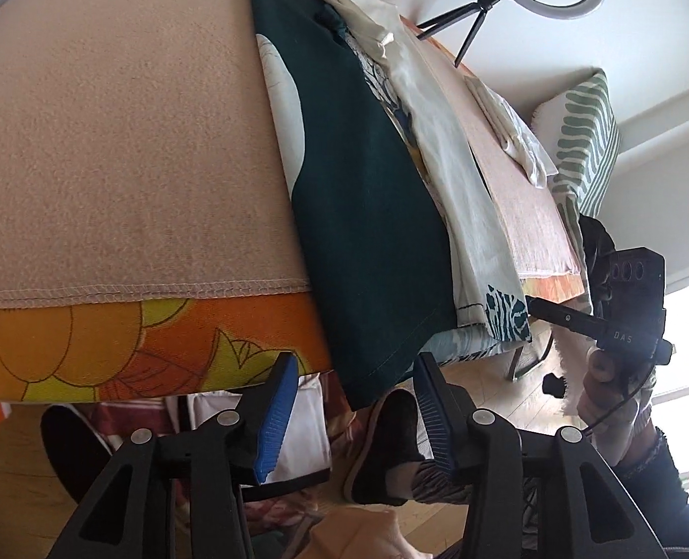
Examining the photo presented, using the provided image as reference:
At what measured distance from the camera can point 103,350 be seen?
8.4 cm

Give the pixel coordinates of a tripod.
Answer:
[483, 4]

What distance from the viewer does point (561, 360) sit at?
739mm

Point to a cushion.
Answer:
[584,134]

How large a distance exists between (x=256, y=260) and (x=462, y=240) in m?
0.16

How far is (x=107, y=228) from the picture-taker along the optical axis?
0.09 meters

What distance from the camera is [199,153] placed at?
0.419 ft

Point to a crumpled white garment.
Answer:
(510, 134)

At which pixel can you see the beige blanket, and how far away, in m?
(113, 149), 0.101 m

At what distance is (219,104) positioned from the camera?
0.14 m

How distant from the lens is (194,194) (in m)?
0.12

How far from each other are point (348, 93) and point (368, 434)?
54.4cm

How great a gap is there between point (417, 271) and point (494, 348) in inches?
4.58

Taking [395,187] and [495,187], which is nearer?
[395,187]

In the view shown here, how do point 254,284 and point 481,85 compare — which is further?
point 481,85

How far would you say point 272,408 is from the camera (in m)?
0.09

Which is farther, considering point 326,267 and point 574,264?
point 574,264

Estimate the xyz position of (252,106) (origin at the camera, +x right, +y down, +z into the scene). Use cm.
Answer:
(-5.6, -10.2, 15.4)

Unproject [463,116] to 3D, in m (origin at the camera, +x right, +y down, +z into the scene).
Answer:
(0.170, -0.238, 0.371)

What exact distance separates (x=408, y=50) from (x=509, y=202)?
265mm

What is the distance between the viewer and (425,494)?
39.9cm
